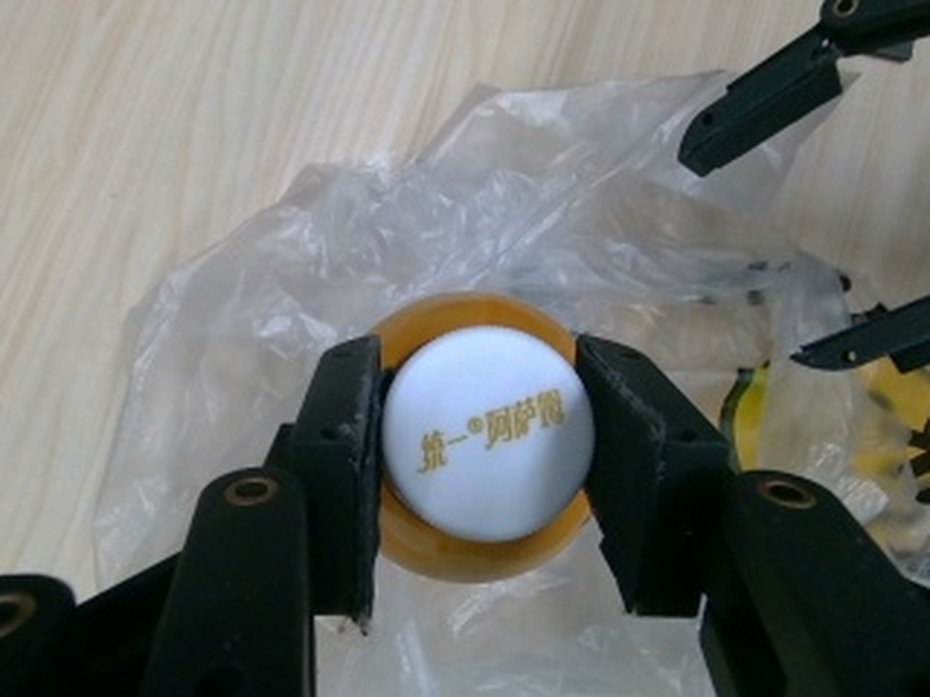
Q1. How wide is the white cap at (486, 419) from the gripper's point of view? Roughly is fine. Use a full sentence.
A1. The real width of the white cap at (486, 419) is roughly 3 cm.

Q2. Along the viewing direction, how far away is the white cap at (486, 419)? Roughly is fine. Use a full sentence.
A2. The range from the camera to the white cap at (486, 419) is 9 cm.

